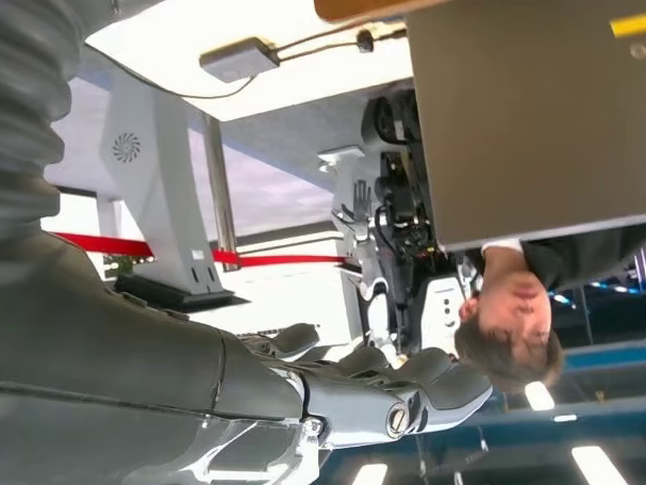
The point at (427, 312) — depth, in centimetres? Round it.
around 200 centimetres
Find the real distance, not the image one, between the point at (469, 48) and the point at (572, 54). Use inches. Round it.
around 3 inches
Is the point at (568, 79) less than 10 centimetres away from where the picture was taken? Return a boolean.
false
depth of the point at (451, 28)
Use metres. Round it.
around 0.35 metres
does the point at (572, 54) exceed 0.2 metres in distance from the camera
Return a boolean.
true
